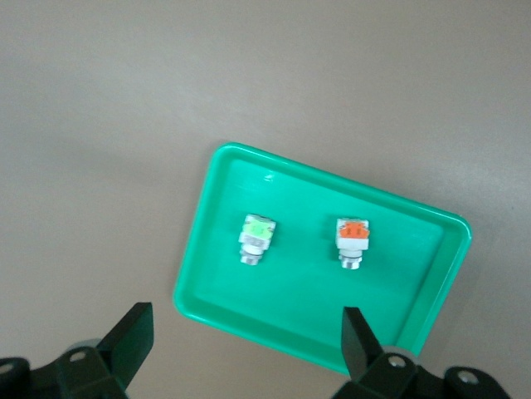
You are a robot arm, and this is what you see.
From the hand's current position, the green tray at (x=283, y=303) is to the right.
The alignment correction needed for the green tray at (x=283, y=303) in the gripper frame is 31 mm right and 105 mm down.
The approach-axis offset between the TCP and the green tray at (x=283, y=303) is 283 mm.
